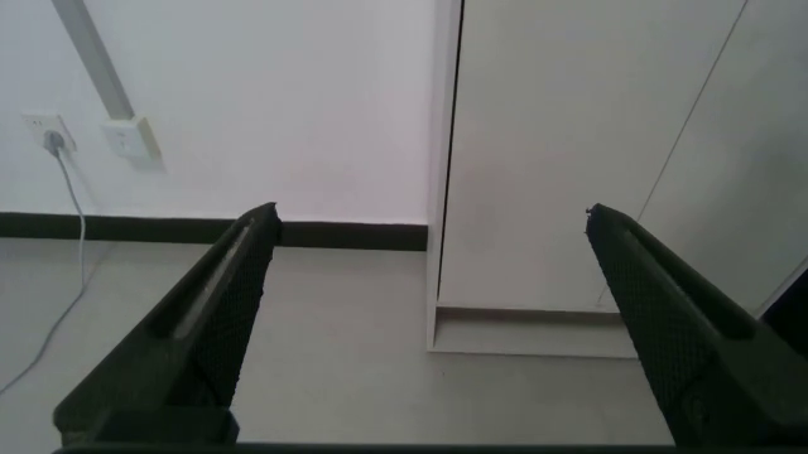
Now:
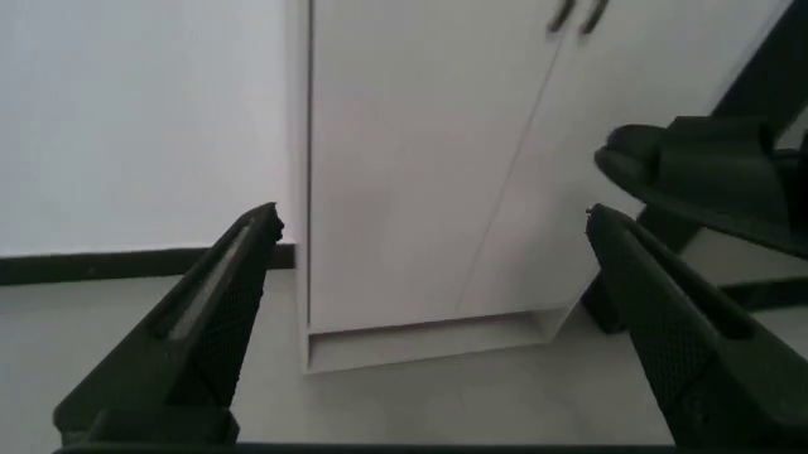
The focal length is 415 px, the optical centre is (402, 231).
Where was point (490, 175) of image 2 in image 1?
[661, 131]
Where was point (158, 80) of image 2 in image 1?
[329, 54]
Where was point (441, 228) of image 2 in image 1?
[594, 195]
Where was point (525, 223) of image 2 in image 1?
[702, 199]
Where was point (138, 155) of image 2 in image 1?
[305, 125]
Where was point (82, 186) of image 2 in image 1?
[259, 151]
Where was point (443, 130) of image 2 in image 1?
[609, 71]
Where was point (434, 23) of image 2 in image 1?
out of view
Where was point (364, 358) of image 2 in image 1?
[490, 347]
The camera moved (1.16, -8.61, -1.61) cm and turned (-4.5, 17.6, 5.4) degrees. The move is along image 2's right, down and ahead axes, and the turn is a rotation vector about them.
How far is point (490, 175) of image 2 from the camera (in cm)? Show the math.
In image 1: (661, 131)
Lens distortion: small
Corrected for the turn = (661, 131) rotated by (4.5, -17.6, -5.4) degrees = (502, 94)
Parallax in y = 94 - 175 = -81 px
Pixels from centre = 94 - 231 = -137 px
Depth = (focal length * move down - pixels from centre * move ahead) / parallax = (415 * (-8.61) - (-137) * (-1.61)) / (-81) = (-3573.15 - 220.57) / (-81) = -3793.72 / (-81) = 46.8 cm
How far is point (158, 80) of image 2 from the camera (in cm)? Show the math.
In image 1: (329, 54)
Lens distortion: small
Corrected for the turn = (329, 54) rotated by (4.5, -17.6, -5.4) degrees = (157, 5)
Parallax in y = 5 - 80 = -75 px
Pixels from centre = 5 - 231 = -226 px
Depth = (focal length * move down - pixels from centre * move ahead) / parallax = (415 * (-8.61) - (-226) * (-1.61)) / (-75) = (-3573.15 - 363.86) / (-75) = -3937.01 / (-75) = 52.5 cm
